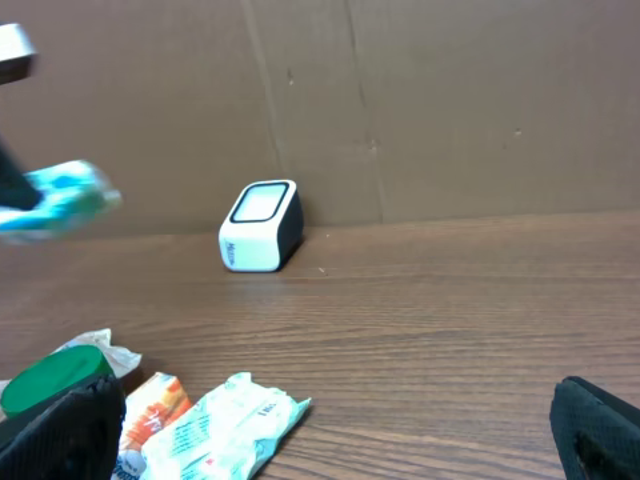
[request] What is the distance between the spot at (615, 58) and the scanner at (262, 223), measured point to point?
[reply] 46.4 centimeters
[request] From where the camera sits, does the spot at (554, 64) lie nearer than the packet at (54, 200)? (yes/no)
[reply] No
[request] how far is it the cardboard wall at (484, 108) to the packet at (54, 200)
[reply] 47.9 centimeters
[request] The cardboard wall at (484, 108) is less than 30 centimeters from camera, true? (yes/no)
[reply] No
[request] Is the separation between the spot at (270, 48) and the camera under 40 centimeters? (yes/no)
[reply] No
[request] What depth would a depth sensor at the camera report for the spot at (576, 156)?
[reply] 52.5 centimeters
